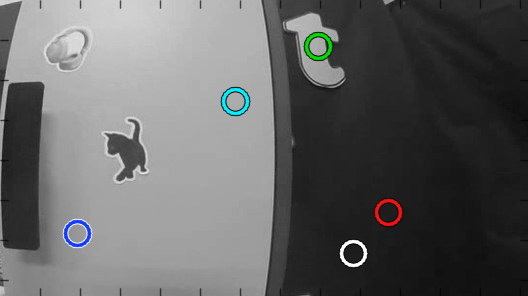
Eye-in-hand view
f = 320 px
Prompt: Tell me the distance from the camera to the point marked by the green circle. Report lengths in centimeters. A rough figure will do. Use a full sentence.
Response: The point marked by the green circle lies at roughly 93 cm from the camera.

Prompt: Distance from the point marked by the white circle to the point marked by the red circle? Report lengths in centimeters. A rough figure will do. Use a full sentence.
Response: The straight-line distance between the point marked by the red circle and the point marked by the white circle is 18 cm.

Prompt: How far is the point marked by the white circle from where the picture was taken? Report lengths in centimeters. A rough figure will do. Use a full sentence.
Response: The point marked by the white circle has a depth from the camera of 86 cm.

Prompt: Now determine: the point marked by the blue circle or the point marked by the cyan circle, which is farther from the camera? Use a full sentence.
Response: Of the point marked by the blue circle and the point marked by the cyan circle, the more remote from the camera is the point marked by the cyan circle.

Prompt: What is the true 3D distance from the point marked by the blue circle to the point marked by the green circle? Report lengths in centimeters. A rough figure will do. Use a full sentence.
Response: The Euclidean distance from the point marked by the blue circle to the point marked by the green circle measures 91 cm.

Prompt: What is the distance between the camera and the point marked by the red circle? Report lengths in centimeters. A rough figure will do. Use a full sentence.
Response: From the lens, the point marked by the red circle is about 90 cm away.

